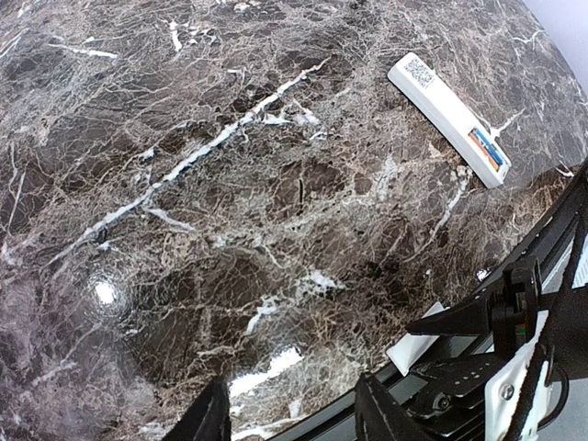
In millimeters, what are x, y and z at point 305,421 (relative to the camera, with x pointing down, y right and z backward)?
(141, 13, -193)

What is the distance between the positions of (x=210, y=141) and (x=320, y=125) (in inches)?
3.34

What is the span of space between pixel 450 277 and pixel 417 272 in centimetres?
3.6

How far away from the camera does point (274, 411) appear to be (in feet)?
0.624

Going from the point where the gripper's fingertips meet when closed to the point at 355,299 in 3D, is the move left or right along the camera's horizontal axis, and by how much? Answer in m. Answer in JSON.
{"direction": "right", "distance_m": 0.046}

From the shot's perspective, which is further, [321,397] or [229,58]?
[229,58]

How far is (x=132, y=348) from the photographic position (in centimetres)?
18.0

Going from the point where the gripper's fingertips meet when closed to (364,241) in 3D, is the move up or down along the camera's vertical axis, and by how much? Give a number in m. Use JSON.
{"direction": "up", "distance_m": 0.040}

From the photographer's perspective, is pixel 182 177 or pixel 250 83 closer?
pixel 182 177

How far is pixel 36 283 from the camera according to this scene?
0.172 m

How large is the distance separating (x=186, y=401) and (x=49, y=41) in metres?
0.331

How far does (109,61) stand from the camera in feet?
0.699

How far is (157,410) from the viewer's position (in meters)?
0.175

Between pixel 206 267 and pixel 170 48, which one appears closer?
pixel 206 267

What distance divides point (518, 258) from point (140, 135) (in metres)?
0.361

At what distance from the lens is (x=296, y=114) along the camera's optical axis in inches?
9.26

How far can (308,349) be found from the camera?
0.668 ft

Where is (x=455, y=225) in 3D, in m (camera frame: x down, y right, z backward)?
(0.003, 0.146, -0.247)

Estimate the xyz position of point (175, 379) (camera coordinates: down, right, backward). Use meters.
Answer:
(0.104, -0.074, -0.182)

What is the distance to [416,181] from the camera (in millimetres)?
246

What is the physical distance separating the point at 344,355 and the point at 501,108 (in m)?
0.322

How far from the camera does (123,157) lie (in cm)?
20.2

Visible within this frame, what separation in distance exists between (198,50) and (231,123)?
0.254ft

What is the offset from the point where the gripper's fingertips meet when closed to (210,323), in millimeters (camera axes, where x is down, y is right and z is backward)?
(12, -52, -102)

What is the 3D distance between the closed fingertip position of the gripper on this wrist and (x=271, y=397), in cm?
12.0
